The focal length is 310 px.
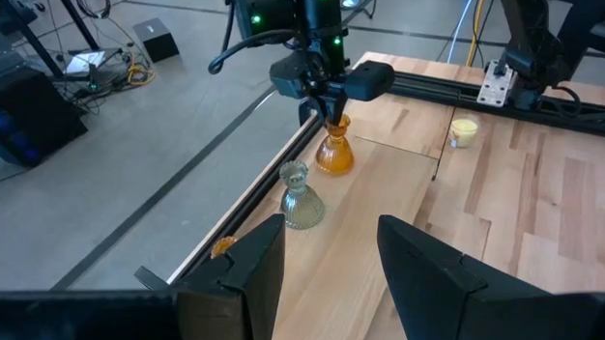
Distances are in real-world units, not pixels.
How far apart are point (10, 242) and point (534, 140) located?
2356 millimetres

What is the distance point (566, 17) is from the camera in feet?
2.441

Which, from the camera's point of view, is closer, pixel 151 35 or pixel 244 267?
pixel 244 267

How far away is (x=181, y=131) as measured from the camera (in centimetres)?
219.3

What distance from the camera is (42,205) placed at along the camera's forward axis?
1.863 m

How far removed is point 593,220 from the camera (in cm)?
46.2

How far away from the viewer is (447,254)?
2.92 inches

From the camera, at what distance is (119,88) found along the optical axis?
108.06 inches

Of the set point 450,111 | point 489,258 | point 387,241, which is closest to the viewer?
point 387,241

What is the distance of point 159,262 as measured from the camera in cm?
148.3

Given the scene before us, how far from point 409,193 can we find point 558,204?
0.788 feet

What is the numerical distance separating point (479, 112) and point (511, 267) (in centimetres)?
35.7

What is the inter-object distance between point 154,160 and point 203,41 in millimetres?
1716

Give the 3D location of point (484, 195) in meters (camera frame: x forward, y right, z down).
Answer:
(0.516, 0.304, 0.043)

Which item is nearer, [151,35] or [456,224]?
[456,224]

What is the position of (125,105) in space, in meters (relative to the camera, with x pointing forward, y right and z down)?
(2.531, -1.438, -0.521)

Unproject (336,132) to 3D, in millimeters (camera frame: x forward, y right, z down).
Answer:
(496, 54, -59)

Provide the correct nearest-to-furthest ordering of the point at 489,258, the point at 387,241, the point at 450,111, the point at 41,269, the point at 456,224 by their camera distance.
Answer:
1. the point at 387,241
2. the point at 489,258
3. the point at 456,224
4. the point at 450,111
5. the point at 41,269

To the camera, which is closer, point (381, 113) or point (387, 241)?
point (387, 241)

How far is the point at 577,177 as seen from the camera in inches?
20.40

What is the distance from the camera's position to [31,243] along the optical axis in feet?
5.467

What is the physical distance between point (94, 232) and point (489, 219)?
1.858m

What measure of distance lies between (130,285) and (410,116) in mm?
1414
